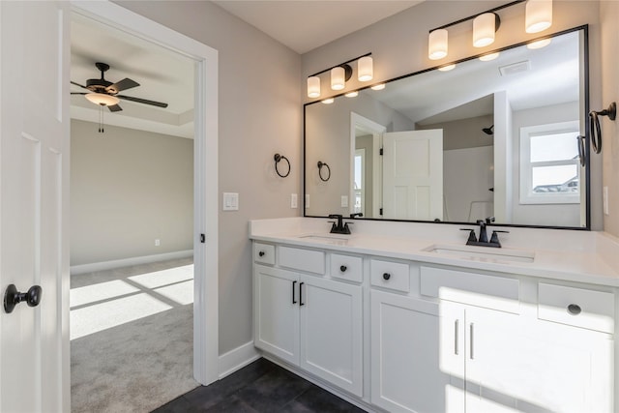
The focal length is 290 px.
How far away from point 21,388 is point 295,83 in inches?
93.8

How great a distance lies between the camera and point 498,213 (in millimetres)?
1611

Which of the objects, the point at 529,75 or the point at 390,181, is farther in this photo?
the point at 390,181

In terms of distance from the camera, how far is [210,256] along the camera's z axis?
6.07ft

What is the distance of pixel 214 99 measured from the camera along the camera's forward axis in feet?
6.07

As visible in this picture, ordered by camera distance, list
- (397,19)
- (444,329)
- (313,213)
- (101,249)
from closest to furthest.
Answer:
(444,329)
(397,19)
(313,213)
(101,249)

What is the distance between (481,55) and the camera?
166 centimetres

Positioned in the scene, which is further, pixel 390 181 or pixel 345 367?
pixel 390 181

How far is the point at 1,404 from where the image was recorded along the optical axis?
0.62m

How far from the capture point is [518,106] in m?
1.55

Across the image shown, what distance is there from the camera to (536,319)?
1082 mm

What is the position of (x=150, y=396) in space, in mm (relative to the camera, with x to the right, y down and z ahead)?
(-941, 1121, 1702)

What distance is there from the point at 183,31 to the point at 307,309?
183 cm

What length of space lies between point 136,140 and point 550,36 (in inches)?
217

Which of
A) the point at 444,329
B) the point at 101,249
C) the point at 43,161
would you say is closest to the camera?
the point at 43,161

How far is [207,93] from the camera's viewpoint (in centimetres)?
182

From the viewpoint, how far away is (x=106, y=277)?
166 inches

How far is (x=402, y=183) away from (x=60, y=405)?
79.6 inches

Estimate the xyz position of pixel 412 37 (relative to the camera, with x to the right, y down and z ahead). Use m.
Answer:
(0.68, -1.12, 1.90)

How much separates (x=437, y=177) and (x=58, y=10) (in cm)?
197

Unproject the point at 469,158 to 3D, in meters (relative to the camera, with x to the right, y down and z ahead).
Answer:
(0.96, -0.29, 1.72)

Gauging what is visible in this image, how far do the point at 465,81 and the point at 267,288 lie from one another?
1838mm
